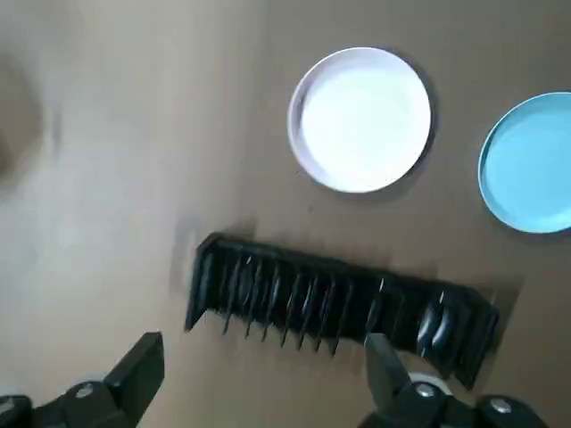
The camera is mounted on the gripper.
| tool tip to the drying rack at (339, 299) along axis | 31.5 centimetres |
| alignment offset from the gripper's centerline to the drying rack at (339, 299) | right 8.1 centimetres, then down 9.9 centimetres |
